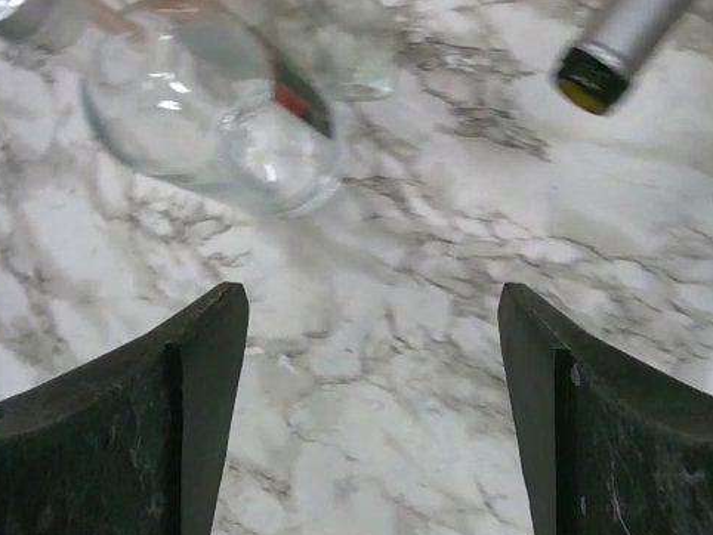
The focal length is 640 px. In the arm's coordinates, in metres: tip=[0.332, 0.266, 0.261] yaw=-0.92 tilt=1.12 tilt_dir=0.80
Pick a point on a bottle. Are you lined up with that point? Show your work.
Bottle: pixel (200, 108)
Going straight down, the gripper lands at: (508, 336)
Gap right in the image ~ -0.118 m
Gap up in the image ~ 0.100 m
Image right, in the arm's axes = (cos(yaw), sin(yaw)) = (cos(-0.92), sin(-0.92)) = (0.606, -0.796)
Image up, in the arm's axes = (-sin(yaw), cos(yaw)) = (0.796, 0.606)
Move = gap right * image right + gap up * image up = -0.118 * (0.606, -0.796) + 0.100 * (0.796, 0.606) = (0.008, 0.155) m
Goal = tip + move = (0.332, 0.266) + (0.008, 0.155) = (0.340, 0.421) m
Distance to move = sqrt(0.008**2 + 0.155**2) = 0.155 m
Lined up (within 0.02 m)? 0.155 >= 0.02, so no
